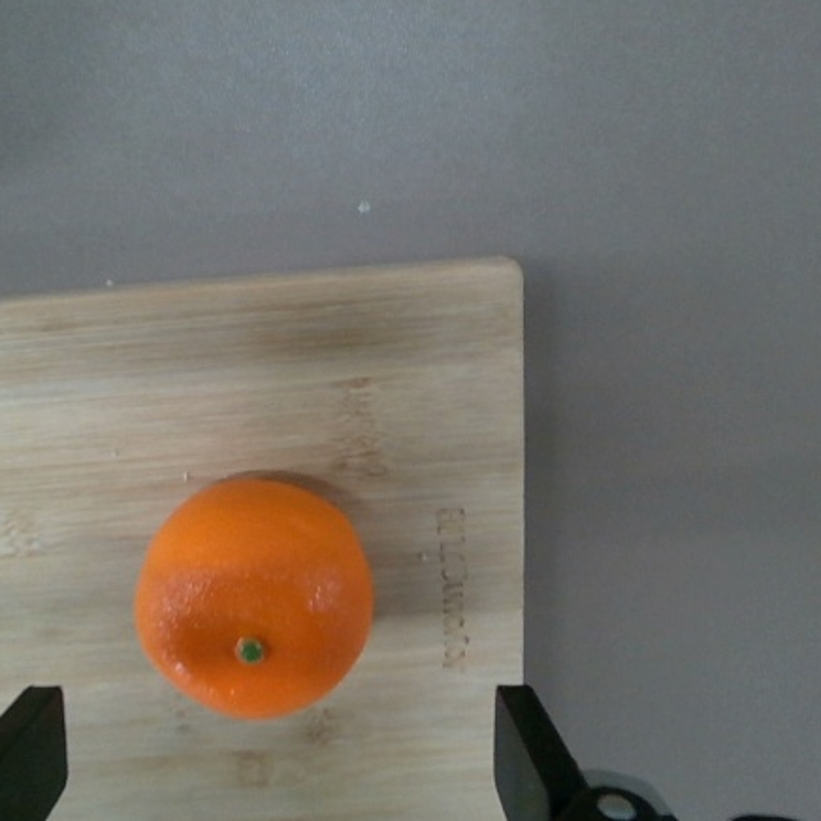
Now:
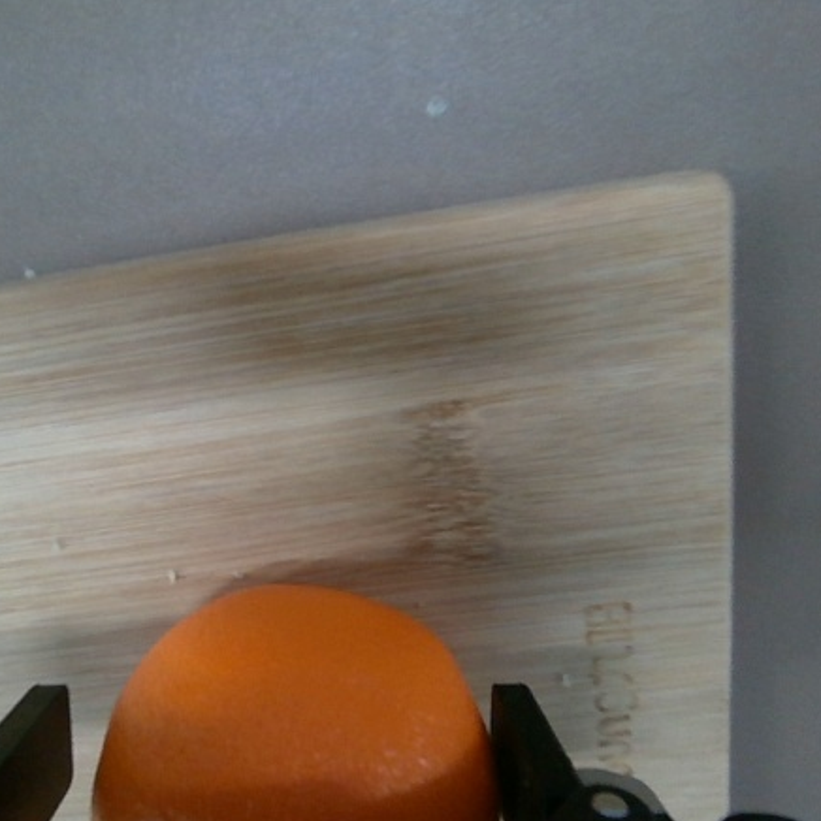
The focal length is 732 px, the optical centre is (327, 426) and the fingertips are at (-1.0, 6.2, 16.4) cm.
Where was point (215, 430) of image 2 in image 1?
[221, 386]
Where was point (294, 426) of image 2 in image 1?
[269, 387]
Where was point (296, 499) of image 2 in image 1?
[267, 432]
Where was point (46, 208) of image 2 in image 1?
[125, 244]
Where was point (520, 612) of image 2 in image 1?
[398, 511]
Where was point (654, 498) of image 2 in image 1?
[477, 444]
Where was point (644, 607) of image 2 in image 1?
[472, 512]
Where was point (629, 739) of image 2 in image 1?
[462, 598]
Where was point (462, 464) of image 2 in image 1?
[366, 416]
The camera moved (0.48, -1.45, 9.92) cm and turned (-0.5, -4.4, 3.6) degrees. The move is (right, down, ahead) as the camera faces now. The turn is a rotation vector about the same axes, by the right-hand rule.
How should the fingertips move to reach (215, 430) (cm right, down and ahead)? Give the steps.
Match in image 1: (221, 386)
Lens distortion: small
With the camera's turn undone = (221, 386) rotated by (0.5, 4.4, -3.6) degrees = (275, 385)
Parallax in x = 275 - 215 = 60 px
Pixels from centre = 275 - 327 = -52 px
Depth = (focal length * move right - pixels from centre * move ahead) / parallax = (732 * 0.48 - (-52) * 9.92) / 60 = (351.36 - (-515.84)) / 60 = 867.2 / 60 = 14.5 cm
Right of the camera = (x - centre x) * depth / focal length = (215 - 327) * 14.5 / 732 = -2.2 cm
Down from the camera = (y - centre y) * depth / focal length = (430 - 426) * 14.5 / 732 = 0.1 cm
Offset = (right, down, depth) - fingertips = (-2.2, 0.1, 14.5) - (-1.0, 6.2, 16.4) = (-1.2, -6.1, -1.9) cm
Between the fingers? no
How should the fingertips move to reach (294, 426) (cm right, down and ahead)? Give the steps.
Match in image 1: (269, 387)
Lens distortion: small
With the camera's turn undone = (269, 387) rotated by (0.5, 4.4, -3.6) degrees = (323, 383)
Parallax in y = 383 - 426 = -43 px
Pixels from centre = 383 - 426 = -43 px
Depth = (focal length * move down - pixels from centre * move ahead) / parallax = (732 * (-1.45) - (-43) * 9.92) / (-43) = (-1061.4 - (-426.56)) / (-43) = -634.84 / (-43) = 14.8 cm
Right of the camera = (x - centre x) * depth / focal length = (294 - 327) * 14.8 / 732 = -0.7 cm
Down from the camera = (y - centre y) * depth / focal length = (426 - 426) * 14.8 / 732 = 0.0 cm
Offset = (right, down, depth) - fingertips = (-0.7, 0.0, 14.8) - (-1.0, 6.2, 16.4) = (0.3, -6.2, -1.6) cm
Between the fingers? no
